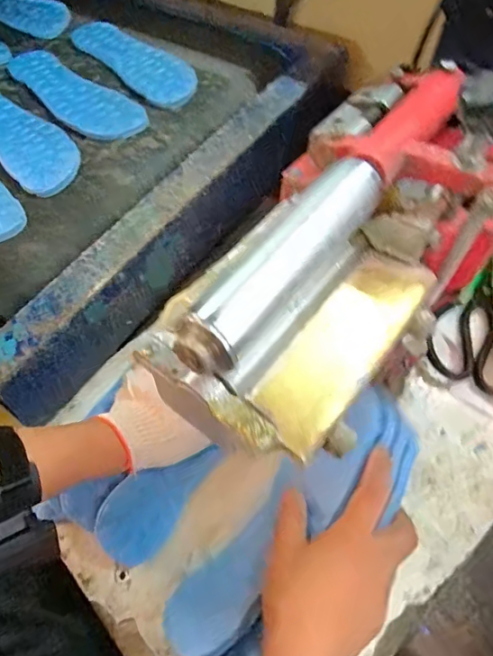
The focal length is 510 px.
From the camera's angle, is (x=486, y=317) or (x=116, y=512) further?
(x=486, y=317)

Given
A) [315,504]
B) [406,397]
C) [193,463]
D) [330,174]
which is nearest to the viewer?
[330,174]

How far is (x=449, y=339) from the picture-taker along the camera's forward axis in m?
0.553

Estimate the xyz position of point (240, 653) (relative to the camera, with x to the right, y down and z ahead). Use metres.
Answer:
(-0.006, 0.214, 0.357)

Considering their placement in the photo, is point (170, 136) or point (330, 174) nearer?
point (330, 174)

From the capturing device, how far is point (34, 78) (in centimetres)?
63.0

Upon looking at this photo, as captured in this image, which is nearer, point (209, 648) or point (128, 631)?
point (209, 648)

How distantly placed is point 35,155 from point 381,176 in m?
0.395

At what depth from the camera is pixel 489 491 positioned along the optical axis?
48.3 cm

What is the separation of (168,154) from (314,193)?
12.29 inches

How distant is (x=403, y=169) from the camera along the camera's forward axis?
34.7cm

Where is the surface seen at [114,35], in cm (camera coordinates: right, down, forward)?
(-18.9, -41.7, 68.3)

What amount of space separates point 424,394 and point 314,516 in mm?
190

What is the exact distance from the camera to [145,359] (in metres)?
0.308

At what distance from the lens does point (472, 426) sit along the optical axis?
512mm

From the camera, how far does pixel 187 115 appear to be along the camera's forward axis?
0.589 meters

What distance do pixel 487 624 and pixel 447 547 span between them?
0.057m

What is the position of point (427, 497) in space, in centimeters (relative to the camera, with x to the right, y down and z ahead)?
(15.6, 14.6, 48.1)

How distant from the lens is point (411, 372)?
53.4 cm

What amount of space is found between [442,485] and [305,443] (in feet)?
0.848

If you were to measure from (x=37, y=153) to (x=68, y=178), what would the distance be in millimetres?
56

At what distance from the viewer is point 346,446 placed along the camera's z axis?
29.8 centimetres

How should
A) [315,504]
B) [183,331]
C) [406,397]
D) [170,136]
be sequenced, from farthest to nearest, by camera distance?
[170,136], [406,397], [315,504], [183,331]
